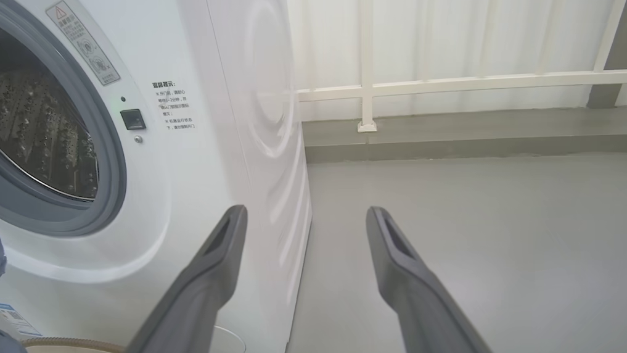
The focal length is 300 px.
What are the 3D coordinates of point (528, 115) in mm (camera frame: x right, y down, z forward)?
(812, -230, 1183)

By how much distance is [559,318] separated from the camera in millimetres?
547

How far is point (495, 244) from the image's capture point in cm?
72.3

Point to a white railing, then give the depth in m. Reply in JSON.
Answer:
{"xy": [459, 84], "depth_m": 1.116}

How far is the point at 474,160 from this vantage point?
1069 mm

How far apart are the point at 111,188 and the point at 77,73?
13.4 centimetres

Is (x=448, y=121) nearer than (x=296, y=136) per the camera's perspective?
No

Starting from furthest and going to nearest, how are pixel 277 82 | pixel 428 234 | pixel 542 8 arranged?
pixel 542 8 > pixel 428 234 > pixel 277 82

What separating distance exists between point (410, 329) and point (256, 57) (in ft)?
1.296

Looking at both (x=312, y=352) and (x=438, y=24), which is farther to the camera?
(x=438, y=24)

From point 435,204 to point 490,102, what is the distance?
611 millimetres

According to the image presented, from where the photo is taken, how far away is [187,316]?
6.4 cm

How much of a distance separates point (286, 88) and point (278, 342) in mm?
445

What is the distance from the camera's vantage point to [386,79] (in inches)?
45.95

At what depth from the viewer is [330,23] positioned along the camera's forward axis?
1.082 meters

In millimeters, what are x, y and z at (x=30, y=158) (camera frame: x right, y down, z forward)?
(-468, -30, 469)

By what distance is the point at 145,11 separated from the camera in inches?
9.40

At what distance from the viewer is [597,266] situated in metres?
0.636
